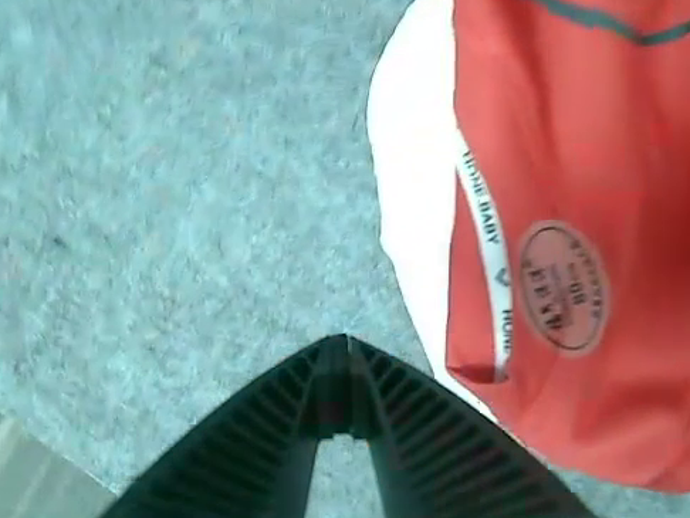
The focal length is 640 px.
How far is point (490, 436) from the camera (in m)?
0.099
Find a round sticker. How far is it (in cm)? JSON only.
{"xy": [564, 281], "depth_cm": 16.9}
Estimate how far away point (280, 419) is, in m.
0.105
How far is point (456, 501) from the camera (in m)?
0.087
